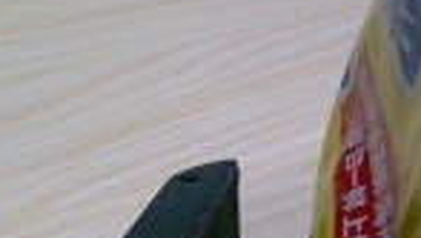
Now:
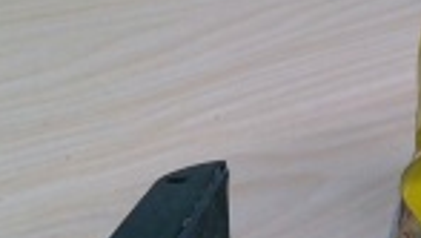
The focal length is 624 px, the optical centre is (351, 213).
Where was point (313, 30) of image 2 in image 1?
[230, 74]
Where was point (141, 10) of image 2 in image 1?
[26, 53]
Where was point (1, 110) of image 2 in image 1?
out of view
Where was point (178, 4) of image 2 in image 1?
[72, 46]
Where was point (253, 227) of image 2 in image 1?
out of view
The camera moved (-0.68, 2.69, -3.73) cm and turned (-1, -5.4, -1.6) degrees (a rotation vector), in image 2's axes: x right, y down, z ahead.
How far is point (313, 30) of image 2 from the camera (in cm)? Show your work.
Match in image 1: (230, 74)
Lens distortion: small
Without the rotation = (230, 74) rotated by (1, 5.4, 1.6) degrees = (294, 62)
Disparity in y = 62 − 30 = 32 px
Pixels from centre = 62 − 213 = -151 px
Depth = (focal length × move down − pixels from centre × move ahead) / disparity = (624 × 2.69 − (-151) × (-3.73)) / 32 = (1678.56 − 563.23) / 32 = 1115.33 / 32 = 34.9 cm
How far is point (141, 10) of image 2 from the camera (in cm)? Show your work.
Match in image 1: (26, 53)
Lens distortion: small
Without the rotation = (26, 53) rotated by (1, 5.4, 1.6) degrees = (101, 41)
Disparity in x = 101 − 141 = -40 px
Pixels from centre = 101 − 351 = -250 px
Depth = (focal length × move right − pixels from centre × move ahead) / disparity = (624 × (-0.68) − (-250) × (-3.73)) / (-40) = (-424.32 − 932.5) / (-40) = -1356.82 / (-40) = 33.9 cm
